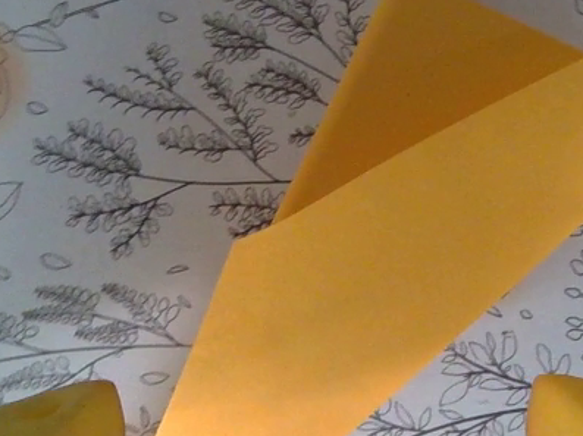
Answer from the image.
Q1. Find the depth of pixel (24, 304). Report lengths in millimeters. Leave out the unit.
A1. 142

Q2. distance camera the floral-printed table cover located at (68, 15)
Report lengths in millimeters. Leave out the unit.
A2. 136

Q3. Would you say pixel (228, 335) is behind pixel (47, 210), depth-wise, from the camera's view?
A3. No

Q4. Can you tell how far pixel (213, 201) is from the camera (millimeters)? Leave out the unit.
A4. 140

Q5. Estimate the camera's range to pixel (84, 267). Report lengths in millimeters. Leave out the unit.
A5. 141

